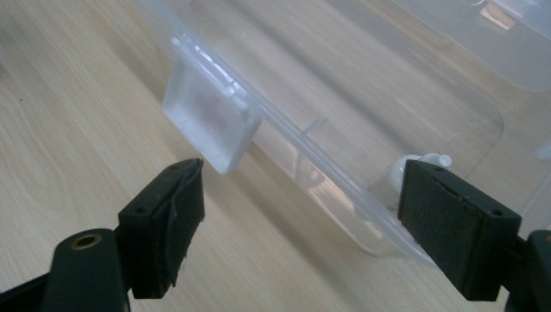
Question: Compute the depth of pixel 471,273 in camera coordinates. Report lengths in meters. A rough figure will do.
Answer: roughly 0.07 meters

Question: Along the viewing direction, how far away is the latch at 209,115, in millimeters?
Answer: roughly 173 millimeters

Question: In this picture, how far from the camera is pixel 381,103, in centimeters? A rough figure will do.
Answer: roughly 25 centimeters

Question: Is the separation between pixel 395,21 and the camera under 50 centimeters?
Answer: yep

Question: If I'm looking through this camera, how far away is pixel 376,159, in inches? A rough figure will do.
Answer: roughly 9 inches

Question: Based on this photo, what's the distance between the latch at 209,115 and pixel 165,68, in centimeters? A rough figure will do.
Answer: roughly 13 centimeters

